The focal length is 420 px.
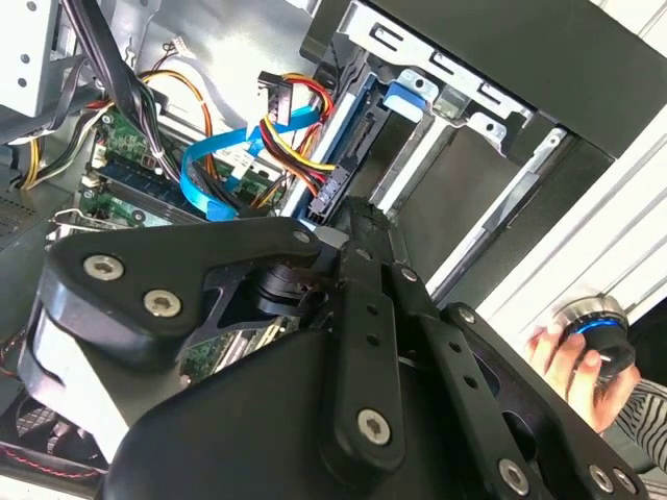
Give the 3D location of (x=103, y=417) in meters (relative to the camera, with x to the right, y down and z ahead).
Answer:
(-0.036, 0.027, 0.065)

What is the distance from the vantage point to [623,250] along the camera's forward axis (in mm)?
390

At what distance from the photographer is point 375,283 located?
113 millimetres

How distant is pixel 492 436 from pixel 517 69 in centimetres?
12.9

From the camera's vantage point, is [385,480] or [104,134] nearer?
[385,480]

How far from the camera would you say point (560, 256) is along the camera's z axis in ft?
1.293

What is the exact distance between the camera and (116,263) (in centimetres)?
7.3

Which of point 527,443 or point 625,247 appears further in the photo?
point 625,247

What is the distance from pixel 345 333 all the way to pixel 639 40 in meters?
0.150

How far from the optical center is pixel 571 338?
15.86 inches

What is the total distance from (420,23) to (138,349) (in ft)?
0.441

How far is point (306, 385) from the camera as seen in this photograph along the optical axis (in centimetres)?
7.3

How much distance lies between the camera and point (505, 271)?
19.2 cm

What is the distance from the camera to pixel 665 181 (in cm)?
35.2

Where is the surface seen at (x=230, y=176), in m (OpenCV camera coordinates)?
(-0.071, -0.050, 0.291)

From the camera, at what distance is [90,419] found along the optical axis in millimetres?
69

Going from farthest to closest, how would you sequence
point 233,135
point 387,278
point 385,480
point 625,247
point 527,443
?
point 625,247
point 233,135
point 387,278
point 527,443
point 385,480

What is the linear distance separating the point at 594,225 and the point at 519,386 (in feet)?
1.123

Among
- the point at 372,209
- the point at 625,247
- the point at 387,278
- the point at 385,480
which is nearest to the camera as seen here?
the point at 385,480

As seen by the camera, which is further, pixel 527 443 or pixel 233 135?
pixel 233 135

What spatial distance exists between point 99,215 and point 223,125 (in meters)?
0.133

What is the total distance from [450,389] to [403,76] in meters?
0.127

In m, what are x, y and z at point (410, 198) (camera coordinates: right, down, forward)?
(0.067, -0.042, 0.352)
